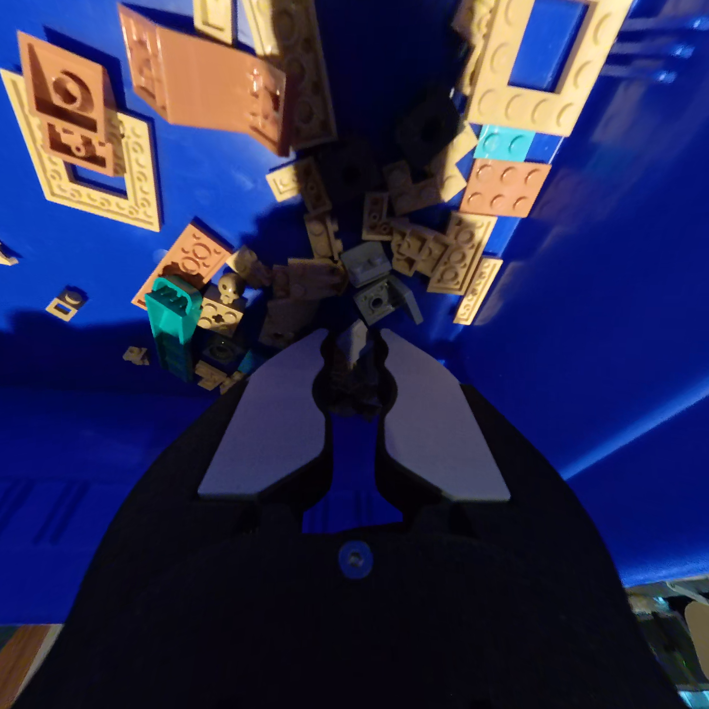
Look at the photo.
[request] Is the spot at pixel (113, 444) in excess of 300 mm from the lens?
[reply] nope
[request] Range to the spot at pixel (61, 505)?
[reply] 136 mm, roughly.
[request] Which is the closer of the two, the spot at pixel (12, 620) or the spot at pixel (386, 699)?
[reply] The closer one is the spot at pixel (386, 699).
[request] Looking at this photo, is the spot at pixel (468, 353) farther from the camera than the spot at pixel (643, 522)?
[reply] yep
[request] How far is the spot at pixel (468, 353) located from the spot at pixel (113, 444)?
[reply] Around 187 mm, point to point.
